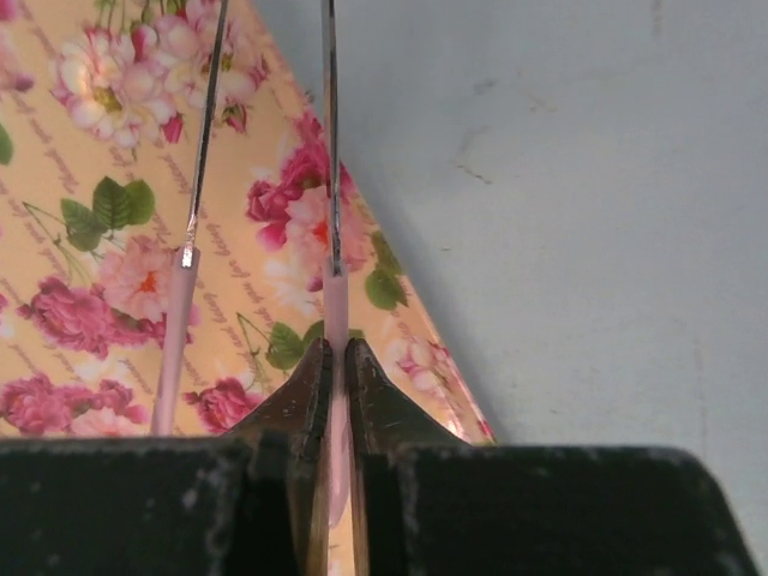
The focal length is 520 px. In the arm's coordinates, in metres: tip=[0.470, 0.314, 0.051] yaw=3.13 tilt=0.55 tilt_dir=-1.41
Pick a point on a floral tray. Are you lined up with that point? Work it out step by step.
Floral tray: pixel (13, 107)
Going straight down, the gripper lands at: (348, 315)
Error right in the picture ≈ -0.111 m
Error up in the picture ≈ 0.068 m
Picture right, in the arm's axes = (cos(yaw), sin(yaw)) = (cos(3.13), sin(3.13)) = (-1.000, 0.012)
Picture up, in the arm's axes = (-sin(yaw), cos(yaw)) = (-0.012, -1.000)
Move = error right × picture right + error up × picture up = -0.111 × (-1.000, 0.012) + 0.068 × (-0.012, -1.000) = (0.110, -0.069) m
Target = tip + move = (0.470, 0.314) + (0.110, -0.069) = (0.580, 0.245) m
Distance to move = √(0.110² + (-0.069)²) = 0.130 m
Lined up (within 0.02 m)? 0.130 ≥ 0.02, so no
